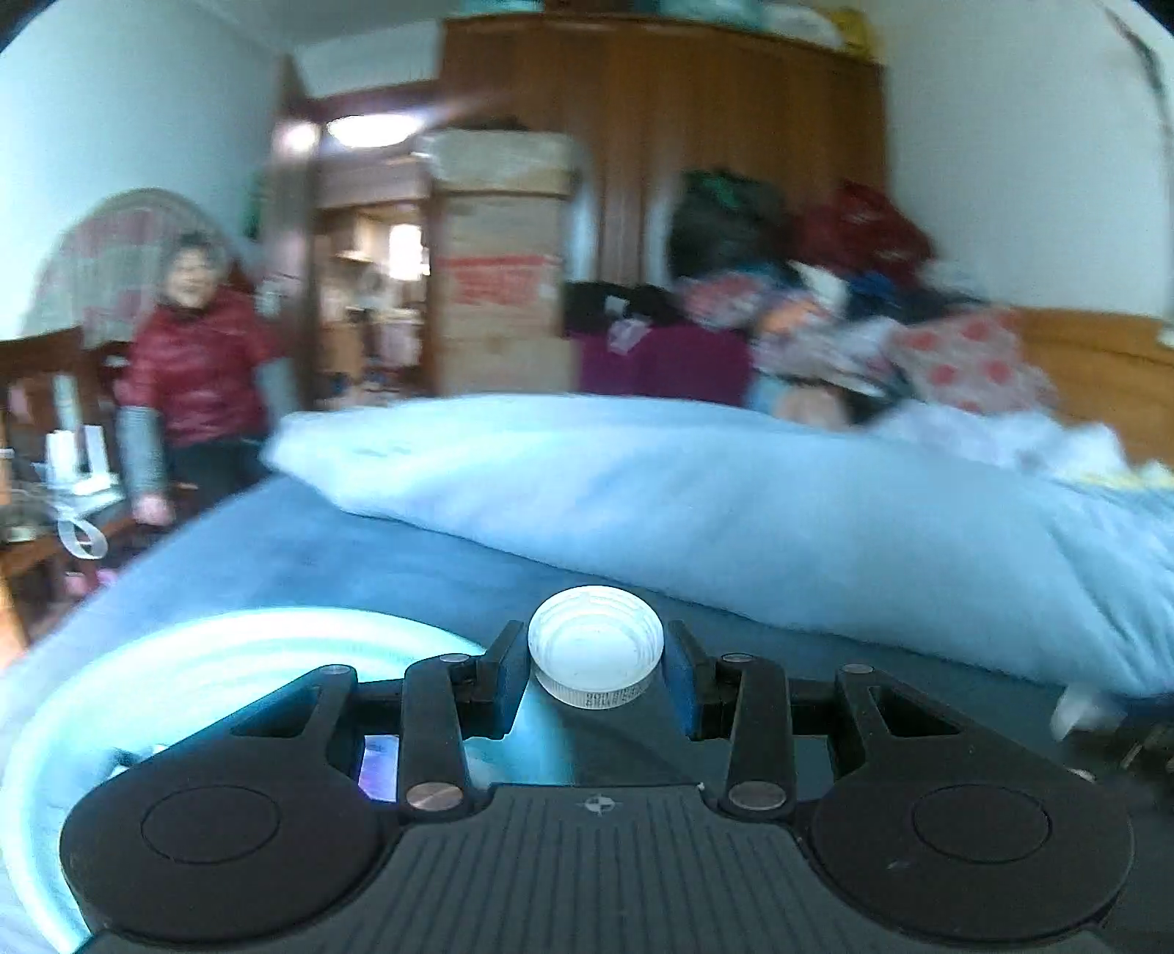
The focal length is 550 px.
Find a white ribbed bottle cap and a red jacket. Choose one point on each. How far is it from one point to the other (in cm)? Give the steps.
White ribbed bottle cap: at (596, 646), depth ≈ 13.7 cm
Red jacket: at (191, 368), depth ≈ 126.3 cm
Gap in the image plane ≈ 127.9 cm
Depth gap = 126.3 - 13.7 = 112.6 cm
Total distance = sqrt(gap in the image plane^2 + depth gap^2) = sqrt(127.9^2 + 112.6^2) = 170.4 cm
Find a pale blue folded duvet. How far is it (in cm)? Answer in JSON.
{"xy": [734, 500], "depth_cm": 66.9}
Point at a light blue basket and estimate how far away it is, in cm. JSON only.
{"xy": [184, 661], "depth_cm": 33.9}
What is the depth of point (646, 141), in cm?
183.1
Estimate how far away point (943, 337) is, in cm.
124.2
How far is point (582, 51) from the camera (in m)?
1.688
